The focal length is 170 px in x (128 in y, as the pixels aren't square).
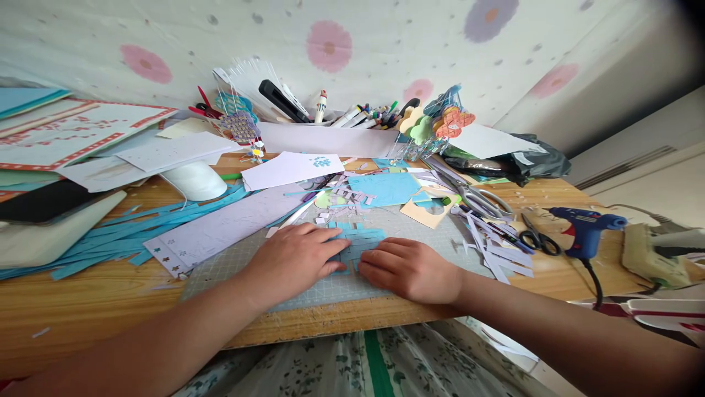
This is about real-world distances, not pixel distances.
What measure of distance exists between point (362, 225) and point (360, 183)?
12.4 cm

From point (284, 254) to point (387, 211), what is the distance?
0.206 meters

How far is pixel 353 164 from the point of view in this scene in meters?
0.428

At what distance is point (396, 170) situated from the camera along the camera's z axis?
42.9 centimetres

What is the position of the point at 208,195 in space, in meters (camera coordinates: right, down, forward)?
(-0.239, -0.003, 0.286)

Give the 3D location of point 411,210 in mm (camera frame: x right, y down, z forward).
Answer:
(113, 36, 330)

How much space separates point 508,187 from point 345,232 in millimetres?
460

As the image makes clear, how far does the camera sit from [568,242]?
332 millimetres

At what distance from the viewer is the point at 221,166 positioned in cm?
38.9

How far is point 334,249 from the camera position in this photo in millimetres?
213

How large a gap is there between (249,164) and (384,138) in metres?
0.330

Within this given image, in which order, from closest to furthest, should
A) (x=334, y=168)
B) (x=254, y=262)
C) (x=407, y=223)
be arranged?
(x=254, y=262) < (x=407, y=223) < (x=334, y=168)

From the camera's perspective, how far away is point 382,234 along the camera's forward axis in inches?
11.13

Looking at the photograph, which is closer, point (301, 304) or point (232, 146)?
point (301, 304)

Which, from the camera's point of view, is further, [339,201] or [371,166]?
[371,166]

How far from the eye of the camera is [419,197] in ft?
1.171

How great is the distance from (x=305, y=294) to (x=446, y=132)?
43.6cm

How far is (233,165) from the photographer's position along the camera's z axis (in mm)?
394

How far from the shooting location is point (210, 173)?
10.99 inches

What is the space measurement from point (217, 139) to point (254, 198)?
0.130 meters

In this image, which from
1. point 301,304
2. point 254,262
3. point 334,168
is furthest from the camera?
point 334,168

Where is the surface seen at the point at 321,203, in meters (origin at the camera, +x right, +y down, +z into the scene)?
(-0.057, 0.017, 0.322)

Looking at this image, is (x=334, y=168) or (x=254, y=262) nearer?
(x=254, y=262)
